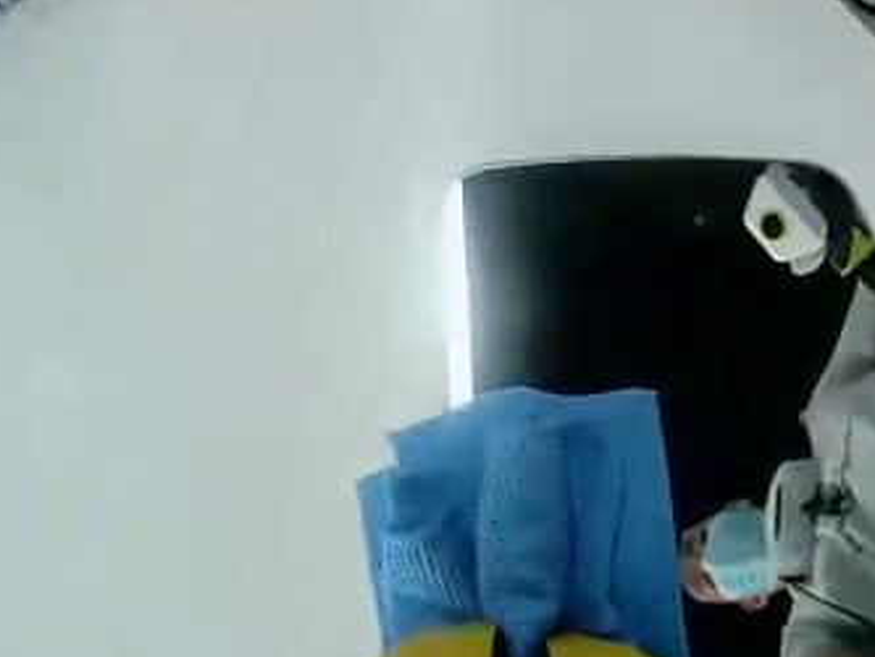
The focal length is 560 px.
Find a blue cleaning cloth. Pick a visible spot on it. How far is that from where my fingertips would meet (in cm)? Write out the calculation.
Where the fingertips would meet: at (493, 618), depth ≈ 12.4 cm
Blue cleaning cloth: at (521, 508), depth ≈ 11.9 cm
Forward = object depth − fingertip depth = 11.9 − 12.4 = -0.5 cm
Right of the fingertips ≈ 0.6 cm
Down from the fingertips ≈ -2.8 cm
Total distance = √(forward² + right² + down²) = √((-0.5)² + 0.6² + (-2.8)²) = 2.9 cm
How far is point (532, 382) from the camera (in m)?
0.161
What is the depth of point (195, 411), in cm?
17.2
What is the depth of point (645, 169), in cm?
19.4
